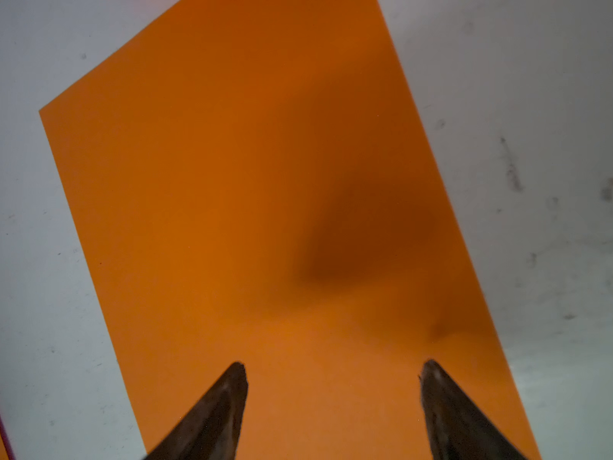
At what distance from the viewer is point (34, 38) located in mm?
179

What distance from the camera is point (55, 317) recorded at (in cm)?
19.0

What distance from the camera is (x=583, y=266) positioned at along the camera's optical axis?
88 mm

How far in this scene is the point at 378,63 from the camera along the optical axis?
109 mm

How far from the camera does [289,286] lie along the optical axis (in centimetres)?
13.0

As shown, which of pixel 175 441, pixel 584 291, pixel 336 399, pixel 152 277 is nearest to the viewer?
pixel 175 441

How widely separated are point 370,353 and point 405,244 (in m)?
0.05

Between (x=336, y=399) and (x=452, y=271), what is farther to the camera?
(x=336, y=399)

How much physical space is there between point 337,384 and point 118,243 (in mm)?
147

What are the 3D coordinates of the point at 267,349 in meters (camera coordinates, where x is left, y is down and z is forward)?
(0.019, 0.057, 0.137)

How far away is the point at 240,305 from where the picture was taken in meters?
0.14

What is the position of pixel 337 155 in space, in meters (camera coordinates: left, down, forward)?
(-0.015, -0.032, 0.118)

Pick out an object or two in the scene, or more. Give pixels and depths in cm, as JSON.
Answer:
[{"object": "wide rectangular sheet", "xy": [241, 199], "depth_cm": 13.6}]

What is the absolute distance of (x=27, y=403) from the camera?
8.09 inches

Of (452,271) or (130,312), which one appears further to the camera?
(130,312)

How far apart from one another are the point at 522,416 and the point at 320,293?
9.6 cm

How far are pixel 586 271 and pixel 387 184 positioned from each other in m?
0.08

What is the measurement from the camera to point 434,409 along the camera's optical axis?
0.235 feet
